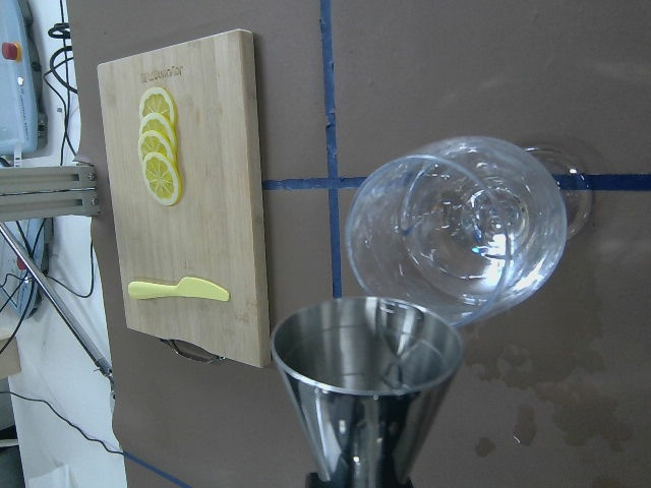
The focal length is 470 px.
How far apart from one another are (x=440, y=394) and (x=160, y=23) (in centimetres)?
50.5

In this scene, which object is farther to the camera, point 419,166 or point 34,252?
point 34,252

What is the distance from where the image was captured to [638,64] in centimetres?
28.1

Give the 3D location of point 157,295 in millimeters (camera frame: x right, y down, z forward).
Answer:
(-199, 58, 559)

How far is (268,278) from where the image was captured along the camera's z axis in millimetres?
482

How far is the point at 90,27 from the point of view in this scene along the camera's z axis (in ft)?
1.92

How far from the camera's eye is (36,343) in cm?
107.3

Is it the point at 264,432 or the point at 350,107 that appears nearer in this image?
the point at 350,107

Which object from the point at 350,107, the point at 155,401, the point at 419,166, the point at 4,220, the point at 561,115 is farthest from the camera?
the point at 155,401

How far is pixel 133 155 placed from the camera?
1.803 ft

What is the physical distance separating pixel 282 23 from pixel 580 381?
0.38 metres

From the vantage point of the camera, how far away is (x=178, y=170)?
0.51 metres

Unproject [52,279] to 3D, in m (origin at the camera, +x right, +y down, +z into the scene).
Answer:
(-0.560, 0.066, 0.967)

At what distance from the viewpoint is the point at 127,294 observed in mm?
602

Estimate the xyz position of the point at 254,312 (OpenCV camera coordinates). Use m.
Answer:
(-0.072, 0.067, 0.479)

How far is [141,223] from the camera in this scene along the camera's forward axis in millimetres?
562

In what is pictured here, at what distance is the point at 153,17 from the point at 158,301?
1.052 ft

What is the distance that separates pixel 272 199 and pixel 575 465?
333 millimetres

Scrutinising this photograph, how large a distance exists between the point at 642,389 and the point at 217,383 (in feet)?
1.39

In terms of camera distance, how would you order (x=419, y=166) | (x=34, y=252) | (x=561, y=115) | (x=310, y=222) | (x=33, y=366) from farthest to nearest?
(x=33, y=366) > (x=34, y=252) > (x=310, y=222) > (x=561, y=115) > (x=419, y=166)

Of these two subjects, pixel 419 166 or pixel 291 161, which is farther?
pixel 291 161

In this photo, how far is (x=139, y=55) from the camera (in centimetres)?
51.6

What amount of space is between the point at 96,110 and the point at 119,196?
0.12 meters
